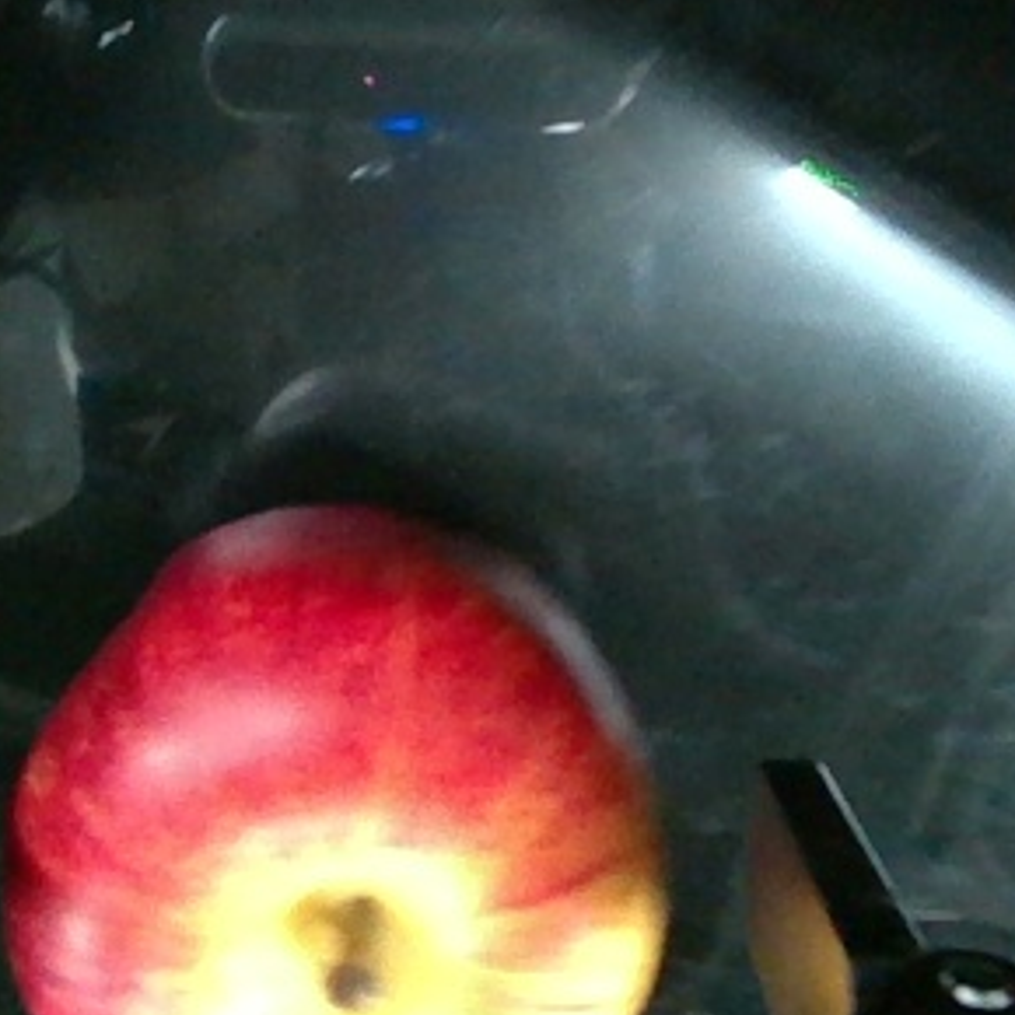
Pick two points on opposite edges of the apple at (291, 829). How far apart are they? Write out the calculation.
Real span ≈ 6.9 cm
Endpoints: (12, 829), (656, 829)
Span in the image = 656 − 12 = 644 px
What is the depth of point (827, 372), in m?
0.19
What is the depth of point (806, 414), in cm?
18.8
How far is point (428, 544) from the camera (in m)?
0.17
